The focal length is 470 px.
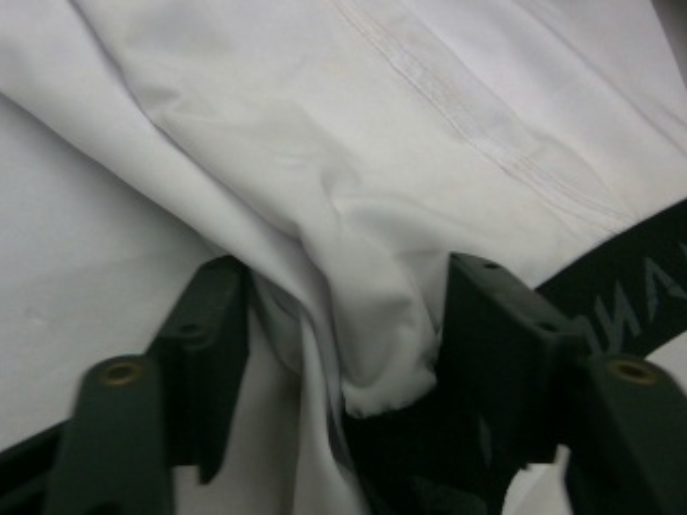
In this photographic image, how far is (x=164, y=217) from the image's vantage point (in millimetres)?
89

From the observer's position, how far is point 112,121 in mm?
85

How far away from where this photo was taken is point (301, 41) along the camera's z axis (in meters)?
0.112

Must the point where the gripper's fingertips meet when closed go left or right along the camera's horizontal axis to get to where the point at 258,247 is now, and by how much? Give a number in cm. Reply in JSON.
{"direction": "left", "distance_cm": 1.9}

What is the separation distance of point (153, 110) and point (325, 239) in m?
0.042

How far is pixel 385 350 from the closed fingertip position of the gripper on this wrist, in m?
0.022

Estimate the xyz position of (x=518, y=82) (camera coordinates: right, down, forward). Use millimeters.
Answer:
(57, -58, 157)

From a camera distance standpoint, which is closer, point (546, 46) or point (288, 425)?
point (288, 425)

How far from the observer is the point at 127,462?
0.050 m

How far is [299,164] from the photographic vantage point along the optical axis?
0.099m

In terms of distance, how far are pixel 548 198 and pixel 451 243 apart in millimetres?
48

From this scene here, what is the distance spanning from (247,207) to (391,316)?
0.037 meters

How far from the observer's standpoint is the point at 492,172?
14.2 cm

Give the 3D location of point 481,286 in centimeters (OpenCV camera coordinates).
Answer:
(2.5, 0.5, 8.8)

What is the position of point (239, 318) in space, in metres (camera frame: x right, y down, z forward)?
(-0.019, 0.011, 0.084)

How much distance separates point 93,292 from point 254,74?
0.197ft

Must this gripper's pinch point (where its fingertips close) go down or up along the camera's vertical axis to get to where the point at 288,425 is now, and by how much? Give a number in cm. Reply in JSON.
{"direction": "down", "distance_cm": 2.6}

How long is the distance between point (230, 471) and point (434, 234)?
0.236ft

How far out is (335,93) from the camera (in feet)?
0.371

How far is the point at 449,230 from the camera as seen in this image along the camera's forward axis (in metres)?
0.116

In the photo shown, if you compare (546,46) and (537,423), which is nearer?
(537,423)

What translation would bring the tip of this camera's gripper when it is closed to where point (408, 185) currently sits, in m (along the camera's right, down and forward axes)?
(0.014, -0.025, 0.002)

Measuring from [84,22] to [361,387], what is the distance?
0.299 ft

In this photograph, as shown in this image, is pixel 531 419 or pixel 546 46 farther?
pixel 546 46

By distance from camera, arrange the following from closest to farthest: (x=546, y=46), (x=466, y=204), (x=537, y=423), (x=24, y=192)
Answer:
(x=537, y=423)
(x=24, y=192)
(x=466, y=204)
(x=546, y=46)

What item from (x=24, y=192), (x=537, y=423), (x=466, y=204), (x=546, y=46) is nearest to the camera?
(x=537, y=423)

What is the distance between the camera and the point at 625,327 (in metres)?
0.137
